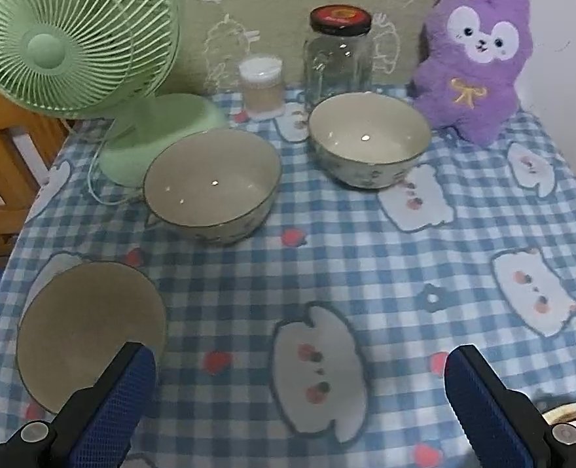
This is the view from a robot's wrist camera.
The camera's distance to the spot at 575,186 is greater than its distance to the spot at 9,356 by 9.6 cm.
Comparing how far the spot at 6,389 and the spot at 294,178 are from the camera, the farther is the spot at 294,178.
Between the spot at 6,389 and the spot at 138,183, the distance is 27.1 cm.
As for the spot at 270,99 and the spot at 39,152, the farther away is the spot at 39,152.
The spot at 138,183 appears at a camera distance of 44.7 cm.
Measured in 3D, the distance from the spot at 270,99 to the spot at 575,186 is 40.3 cm.
